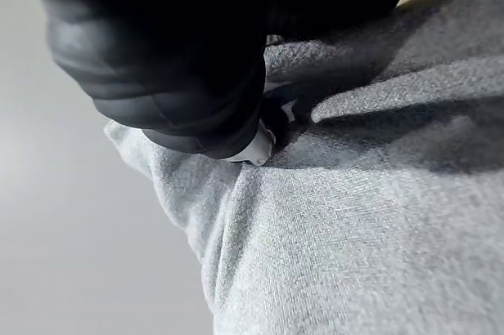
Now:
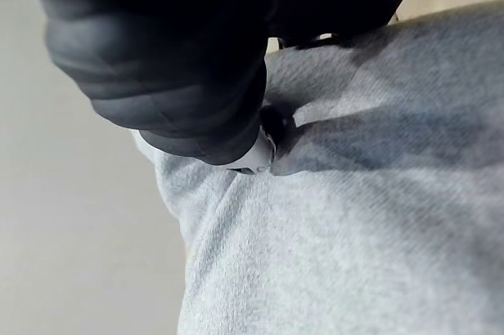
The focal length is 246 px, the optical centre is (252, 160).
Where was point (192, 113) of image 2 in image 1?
on the gripper
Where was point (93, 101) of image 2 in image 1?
on the gripper
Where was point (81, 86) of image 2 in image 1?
on the gripper
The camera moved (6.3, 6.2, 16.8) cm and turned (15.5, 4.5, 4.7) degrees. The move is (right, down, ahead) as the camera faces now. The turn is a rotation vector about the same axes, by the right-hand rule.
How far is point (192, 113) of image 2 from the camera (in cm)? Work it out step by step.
In image 1: it moves with the camera, so can't triangulate
Depth by eye ≈ 6.7 cm
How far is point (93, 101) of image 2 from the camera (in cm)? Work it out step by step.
In image 1: it moves with the camera, so can't triangulate
Depth by eye ≈ 6.6 cm
